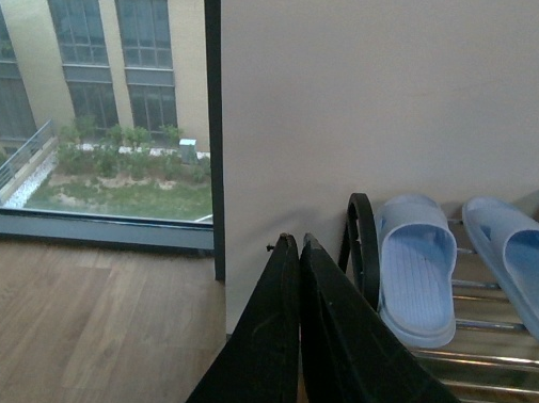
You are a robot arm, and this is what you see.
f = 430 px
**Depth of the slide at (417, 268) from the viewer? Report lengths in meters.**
0.518 meters

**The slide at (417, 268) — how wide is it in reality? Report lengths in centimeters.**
8.7 centimeters

